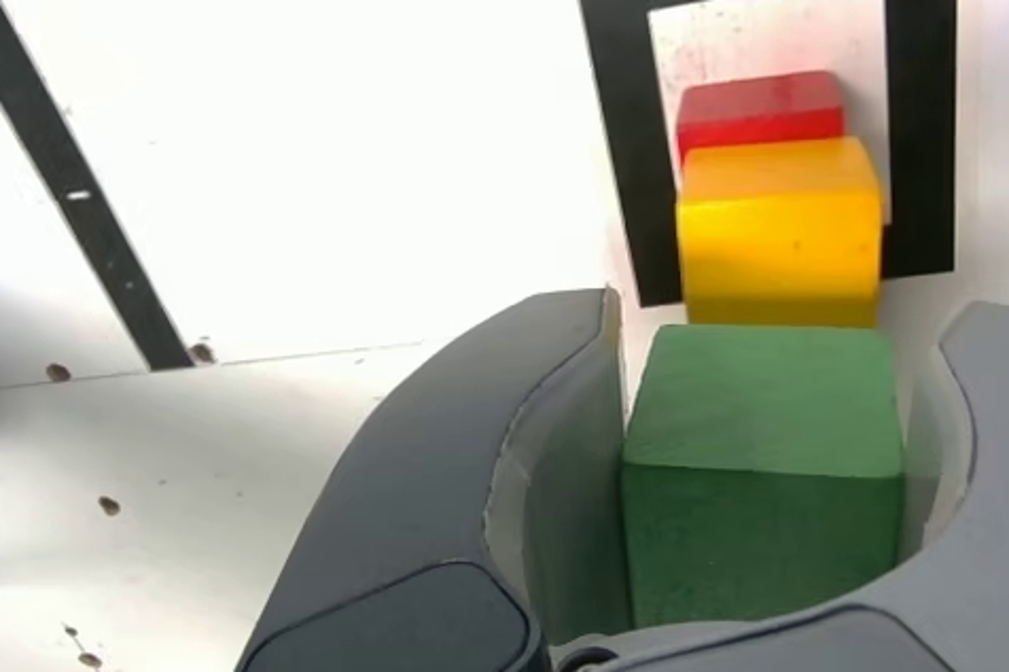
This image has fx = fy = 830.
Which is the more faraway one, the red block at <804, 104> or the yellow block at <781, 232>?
The red block.

